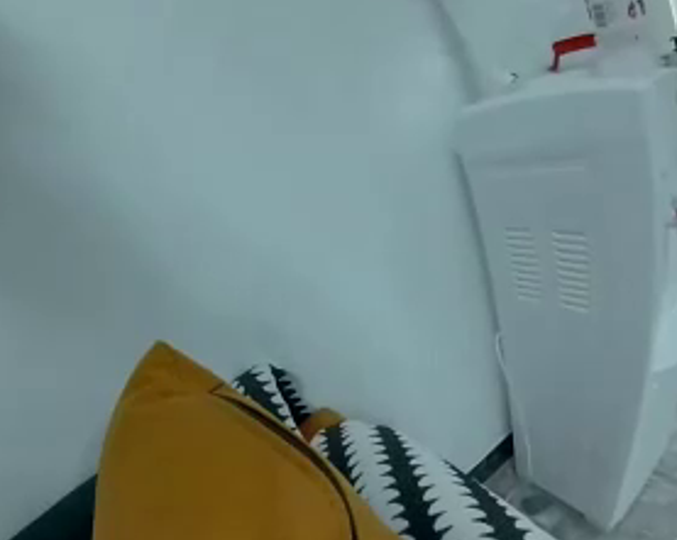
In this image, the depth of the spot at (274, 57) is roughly 48 cm.
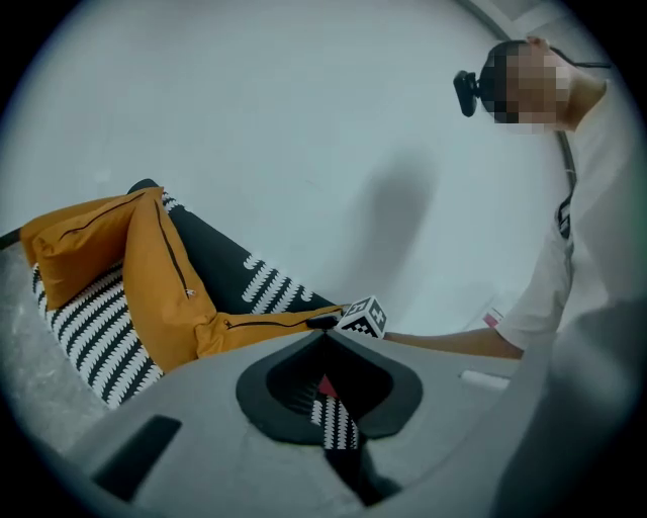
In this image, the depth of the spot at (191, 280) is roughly 27 cm.
